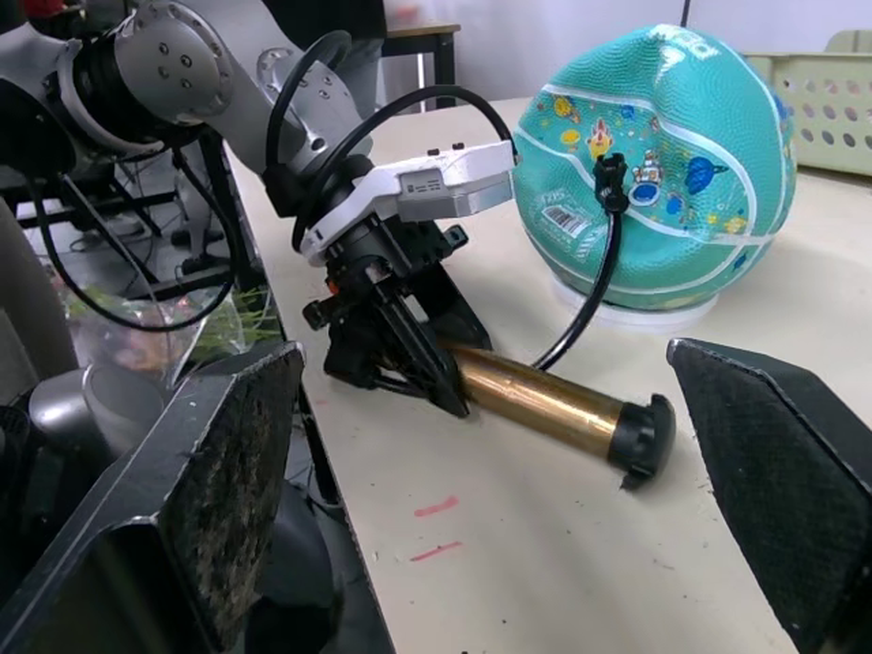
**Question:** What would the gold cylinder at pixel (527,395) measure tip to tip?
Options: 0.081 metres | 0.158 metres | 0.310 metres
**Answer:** 0.081 metres

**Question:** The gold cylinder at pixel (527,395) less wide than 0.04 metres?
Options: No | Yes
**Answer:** Yes

